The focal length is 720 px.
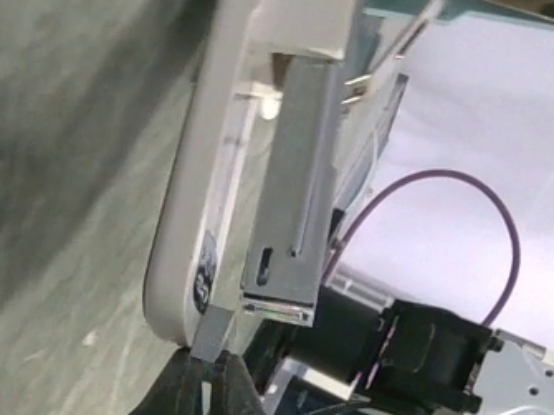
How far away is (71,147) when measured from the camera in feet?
0.45

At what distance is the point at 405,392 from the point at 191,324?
38.0 centimetres

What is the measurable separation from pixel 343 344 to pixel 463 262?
36.3 cm

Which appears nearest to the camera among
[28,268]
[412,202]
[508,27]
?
[28,268]

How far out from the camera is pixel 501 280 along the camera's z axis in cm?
83.0

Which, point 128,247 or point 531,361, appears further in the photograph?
point 531,361

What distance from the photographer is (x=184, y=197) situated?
138 millimetres

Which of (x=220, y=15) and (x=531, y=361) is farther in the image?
(x=531, y=361)

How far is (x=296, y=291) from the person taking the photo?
0.15 m

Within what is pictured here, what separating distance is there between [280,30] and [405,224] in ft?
2.31

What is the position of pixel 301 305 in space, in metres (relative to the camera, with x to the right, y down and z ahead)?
(0.005, 0.021, 0.150)

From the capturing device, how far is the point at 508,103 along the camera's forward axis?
2.292 ft

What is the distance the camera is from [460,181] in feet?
2.54

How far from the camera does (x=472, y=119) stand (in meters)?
0.73

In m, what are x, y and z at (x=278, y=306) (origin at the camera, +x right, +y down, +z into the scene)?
(0.000, 0.021, 0.149)

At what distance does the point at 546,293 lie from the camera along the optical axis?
81.8 centimetres

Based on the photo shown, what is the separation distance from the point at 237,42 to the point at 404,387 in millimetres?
387

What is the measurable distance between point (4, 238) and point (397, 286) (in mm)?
813

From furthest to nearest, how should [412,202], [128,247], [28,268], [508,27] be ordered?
1. [412,202]
2. [508,27]
3. [128,247]
4. [28,268]

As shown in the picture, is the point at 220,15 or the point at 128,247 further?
the point at 128,247

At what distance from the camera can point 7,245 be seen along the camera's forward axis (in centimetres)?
12.6

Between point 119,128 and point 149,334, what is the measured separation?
0.333 feet

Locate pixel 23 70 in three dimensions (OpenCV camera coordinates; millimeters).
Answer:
(-39, -21, 112)
